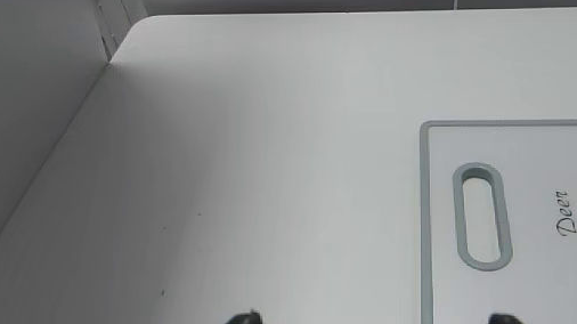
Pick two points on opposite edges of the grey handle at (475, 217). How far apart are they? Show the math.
Real size ≈ 4.1 cm
Opposite edges: (455, 220), (506, 213)
Size in the image = √((506 - 455)² + (220 - 213)²) = 51 px
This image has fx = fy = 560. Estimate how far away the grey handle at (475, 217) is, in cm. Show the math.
Distance = focal length × real size / size in the image = 560 × 4.1 / 51 = 45.0 cm
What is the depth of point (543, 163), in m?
0.480
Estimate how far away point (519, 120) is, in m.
0.520
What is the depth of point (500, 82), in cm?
56.4
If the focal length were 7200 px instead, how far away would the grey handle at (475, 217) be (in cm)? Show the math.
Distance = focal length × real size / size in the image = 7200 × 4.1 / 51 = 578.8 cm
